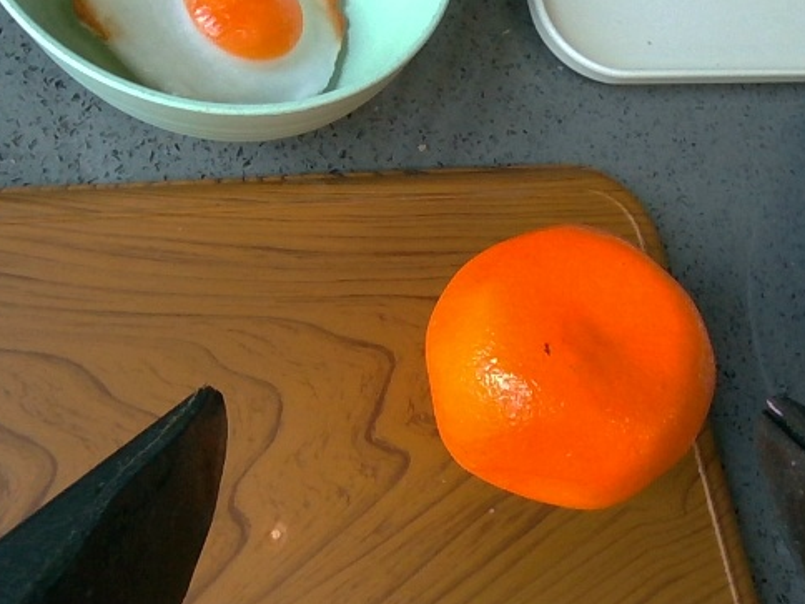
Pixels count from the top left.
how much do we shift the wrist sideways to center the fingers on the wooden board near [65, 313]
Give it in millimeters.
Estimate: 107 millimeters to the left.
What side-to-side motion aligns the claw with the orange near [571, 355]? Give it in millimeters.
23 millimeters to the right, more or less.
Question for the scene: gripper goes 40 millimeters ahead in its facing direction — is the wooden board still beyond it? (yes/no)
yes
Going 20 millimeters along the direction the fingers point: short of the orange near [571, 355] still? (yes/no)
yes
